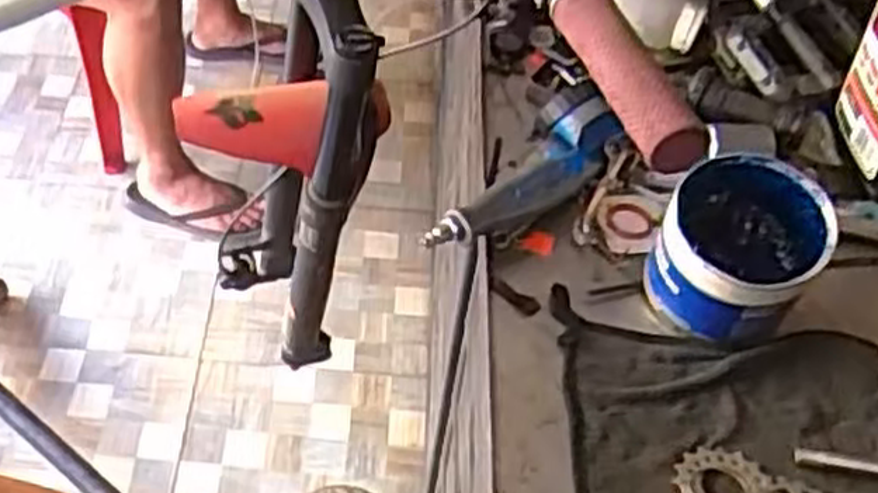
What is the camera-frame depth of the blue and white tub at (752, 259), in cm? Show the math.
Edges: (646, 253), (834, 253)
Actual span parallel to the image plane: about 12.6 cm
Span in the image = 834 - 646 = 188 px
Focal length: about 1000 px
Distance from the camera = focal length * actual span / span in the image = 1000 * 12.6 / 188 = 67.0 cm
